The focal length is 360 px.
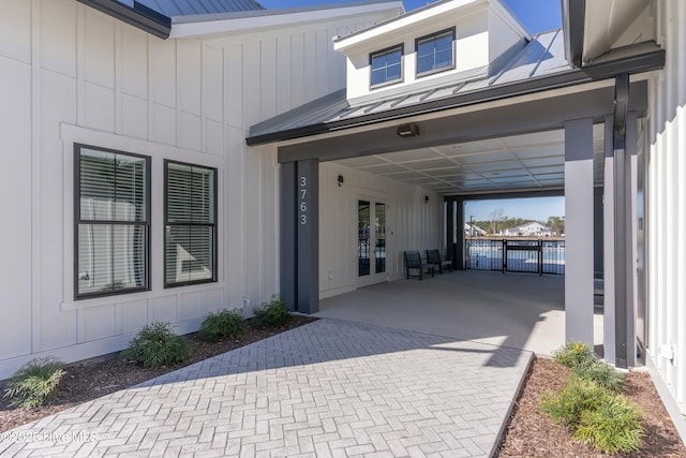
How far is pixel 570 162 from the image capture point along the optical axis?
160 inches

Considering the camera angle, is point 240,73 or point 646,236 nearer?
point 646,236

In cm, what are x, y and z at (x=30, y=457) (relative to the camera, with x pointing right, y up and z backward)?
(-204, -149, -238)

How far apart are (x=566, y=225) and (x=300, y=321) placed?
4038mm

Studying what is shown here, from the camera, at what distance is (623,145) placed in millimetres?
3760

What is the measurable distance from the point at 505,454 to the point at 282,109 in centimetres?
648

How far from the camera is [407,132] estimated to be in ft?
16.5

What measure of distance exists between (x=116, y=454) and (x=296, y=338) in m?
2.75

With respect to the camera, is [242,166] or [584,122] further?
[242,166]

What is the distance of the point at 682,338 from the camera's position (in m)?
2.72

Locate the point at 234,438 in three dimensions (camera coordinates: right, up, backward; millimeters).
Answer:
(-785, -1507, -2617)

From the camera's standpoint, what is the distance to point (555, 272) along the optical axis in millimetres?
12523

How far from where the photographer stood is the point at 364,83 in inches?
290

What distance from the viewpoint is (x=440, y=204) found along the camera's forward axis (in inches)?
552

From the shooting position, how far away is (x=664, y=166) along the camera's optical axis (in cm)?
325

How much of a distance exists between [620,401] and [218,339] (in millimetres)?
4441

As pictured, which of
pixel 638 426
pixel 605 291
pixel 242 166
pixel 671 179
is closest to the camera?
pixel 638 426

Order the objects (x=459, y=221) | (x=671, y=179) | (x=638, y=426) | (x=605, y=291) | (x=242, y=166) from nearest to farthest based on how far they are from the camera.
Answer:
(x=638, y=426)
(x=671, y=179)
(x=605, y=291)
(x=242, y=166)
(x=459, y=221)

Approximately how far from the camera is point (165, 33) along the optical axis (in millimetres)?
4688

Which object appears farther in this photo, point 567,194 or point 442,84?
point 442,84

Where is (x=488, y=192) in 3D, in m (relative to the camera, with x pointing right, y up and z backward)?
(5.15, 1.29, -12.87)

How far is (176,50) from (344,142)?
9.01ft

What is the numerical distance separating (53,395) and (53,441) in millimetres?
772
